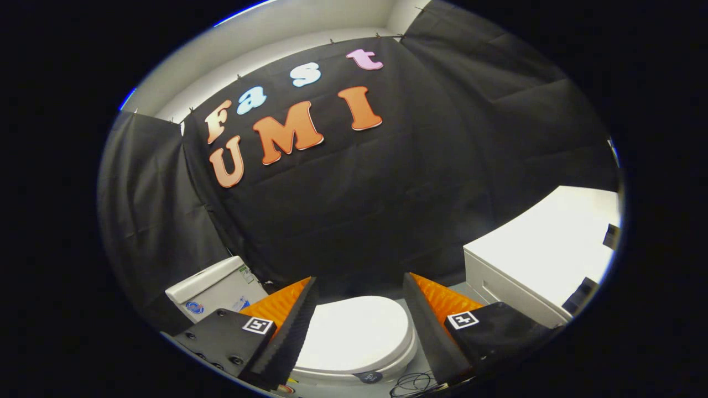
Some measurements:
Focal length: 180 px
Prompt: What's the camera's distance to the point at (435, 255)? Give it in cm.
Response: 101.6 cm

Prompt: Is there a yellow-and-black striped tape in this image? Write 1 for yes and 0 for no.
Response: 0

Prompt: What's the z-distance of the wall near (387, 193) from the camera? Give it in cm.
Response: 97.1 cm

